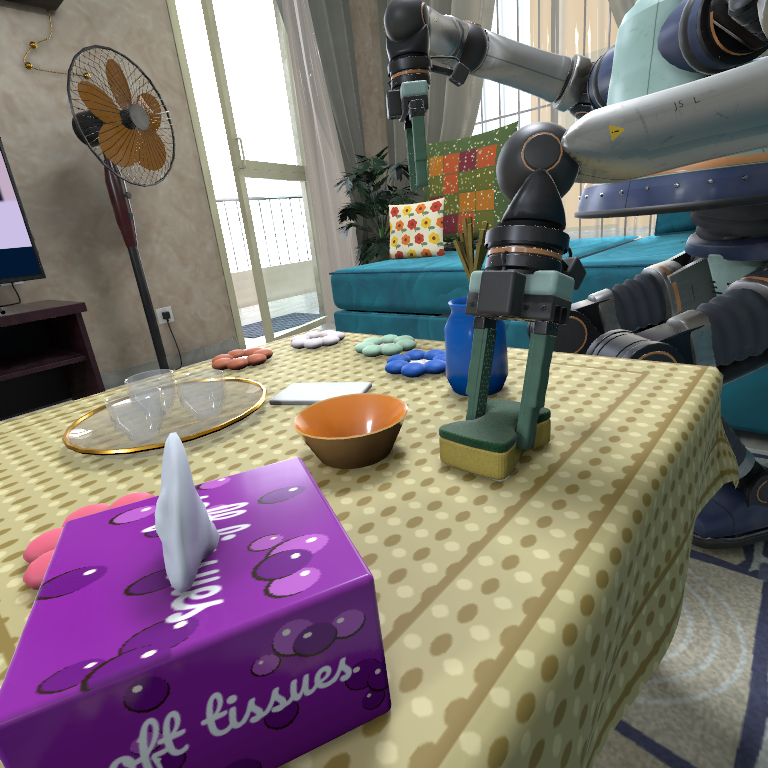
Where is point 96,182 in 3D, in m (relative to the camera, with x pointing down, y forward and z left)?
(-0.951, 2.231, 1.357)

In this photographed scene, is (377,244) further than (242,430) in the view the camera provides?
Yes

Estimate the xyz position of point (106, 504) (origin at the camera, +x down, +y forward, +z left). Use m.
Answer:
(0.099, 0.389, 0.228)

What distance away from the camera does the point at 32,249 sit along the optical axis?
179.6cm

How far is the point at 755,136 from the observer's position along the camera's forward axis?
1.171 ft

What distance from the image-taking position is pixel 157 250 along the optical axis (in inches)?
97.50

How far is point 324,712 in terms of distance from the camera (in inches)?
7.67

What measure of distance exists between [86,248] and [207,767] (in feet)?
8.463

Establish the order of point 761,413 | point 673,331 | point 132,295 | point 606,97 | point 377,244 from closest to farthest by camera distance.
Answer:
point 673,331, point 606,97, point 761,413, point 132,295, point 377,244

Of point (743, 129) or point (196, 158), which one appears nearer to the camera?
point (743, 129)

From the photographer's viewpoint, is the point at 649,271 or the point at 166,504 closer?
the point at 166,504

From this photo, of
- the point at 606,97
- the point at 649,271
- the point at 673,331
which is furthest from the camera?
the point at 649,271

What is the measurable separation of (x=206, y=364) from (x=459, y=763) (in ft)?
2.555

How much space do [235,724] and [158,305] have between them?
2.662 metres

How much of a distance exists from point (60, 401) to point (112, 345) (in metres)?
0.352

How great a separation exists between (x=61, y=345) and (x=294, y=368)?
179.6cm

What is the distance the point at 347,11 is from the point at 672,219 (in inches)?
97.83

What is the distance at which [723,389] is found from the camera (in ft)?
4.067

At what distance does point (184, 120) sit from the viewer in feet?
8.162

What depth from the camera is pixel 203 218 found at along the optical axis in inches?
103.73

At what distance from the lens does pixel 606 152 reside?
366 mm

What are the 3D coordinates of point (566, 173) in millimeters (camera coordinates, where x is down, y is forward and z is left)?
(-168, 378, -146)

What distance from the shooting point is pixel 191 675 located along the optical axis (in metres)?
0.166
